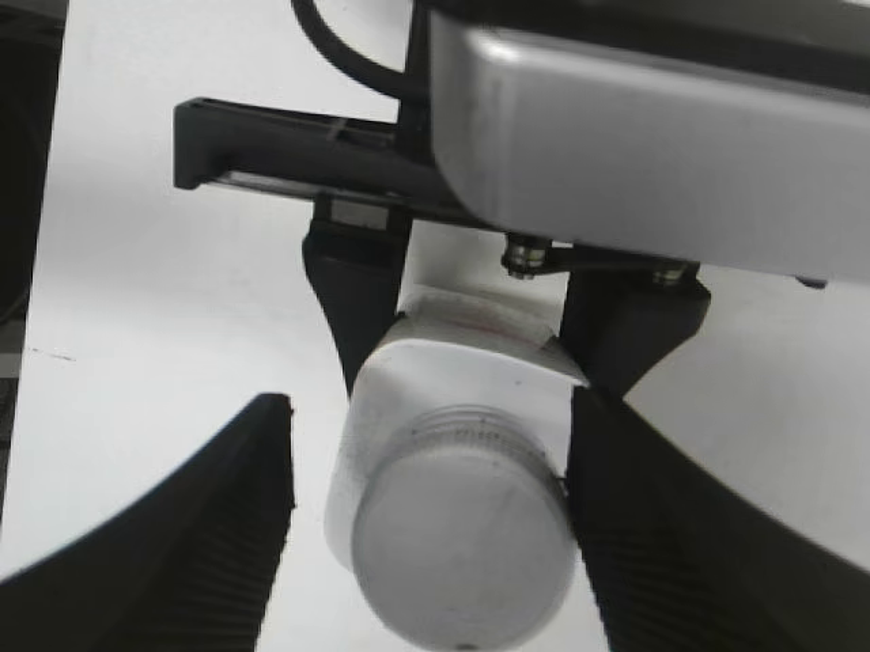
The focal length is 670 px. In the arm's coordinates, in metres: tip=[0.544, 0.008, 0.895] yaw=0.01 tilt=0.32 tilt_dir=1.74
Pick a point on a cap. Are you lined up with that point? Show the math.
Cap: at (462, 548)
Where the gripper would land: (431, 440)
Gap right in the picture ≈ 0.006 m
Gap up in the picture ≈ -0.014 m
Picture right, in the arm's axes = (cos(yaw), sin(yaw)) = (cos(0.01), sin(0.01)) = (1.000, 0.010)
Picture up, in the arm's axes = (-sin(yaw), cos(yaw)) = (-0.010, 1.000)
Move = gap right × picture right + gap up × picture up = 0.006 × (1.000, 0.010) + (-0.014) × (-0.010, 1.000) = (0.006, -0.014) m
Goal = tip + move = (0.544, 0.008) + (0.006, -0.014) = (0.550, -0.006) m
Distance to move = √(0.006² + (-0.014)²) = 0.015 m
Lined up (within 0.02 m)? 0.015 < 0.02, so yes
